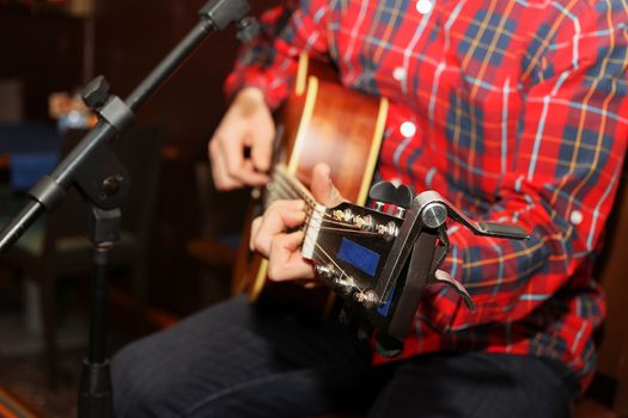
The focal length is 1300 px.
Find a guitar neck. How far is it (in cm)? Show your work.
Pixel: (297, 192)
Edges: (276, 166), (316, 245)
Size in pixels = √((316 - 276)² + (245 - 166)²) = 89 px
Real size ≈ 9.3 cm
Depth = focal length × real size / size in pixels = 1300 × 9.3 / 89 = 135.8 cm
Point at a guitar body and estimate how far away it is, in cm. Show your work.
Pixel: (311, 145)
Edges: (273, 302), (345, 87)
Size in pixels = √((345 - 273)² + (302 - 87)²) = 227 px
Real size ≈ 25.0 cm
Depth = focal length × real size / size in pixels = 1300 × 25.0 / 227 = 143.2 cm
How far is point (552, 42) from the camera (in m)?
1.272
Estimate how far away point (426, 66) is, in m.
1.389
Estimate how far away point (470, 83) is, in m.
1.336
